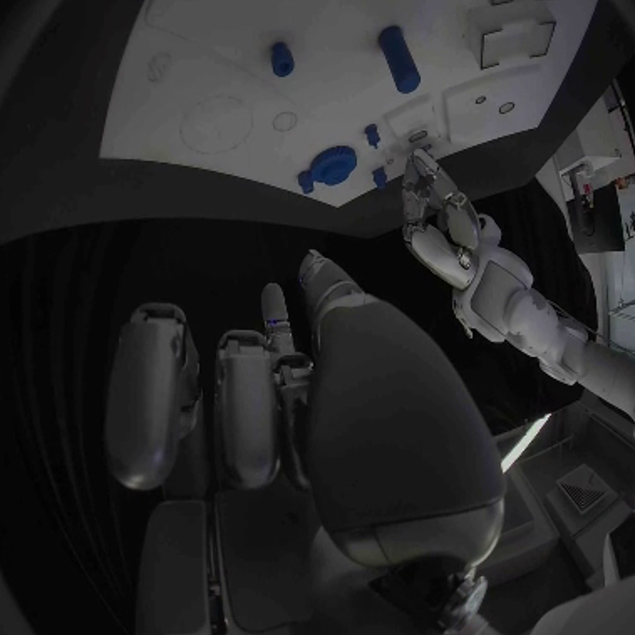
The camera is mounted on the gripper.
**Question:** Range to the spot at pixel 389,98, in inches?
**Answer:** 7.2 inches.

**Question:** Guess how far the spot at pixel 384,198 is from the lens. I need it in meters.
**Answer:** 0.477 meters.

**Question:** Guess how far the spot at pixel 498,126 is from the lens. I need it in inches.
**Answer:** 8.5 inches.

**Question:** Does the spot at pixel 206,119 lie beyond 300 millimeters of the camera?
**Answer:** No.

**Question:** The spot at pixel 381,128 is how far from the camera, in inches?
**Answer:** 9.0 inches.

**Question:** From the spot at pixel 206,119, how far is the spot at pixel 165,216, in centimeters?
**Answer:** 17.1 centimeters.

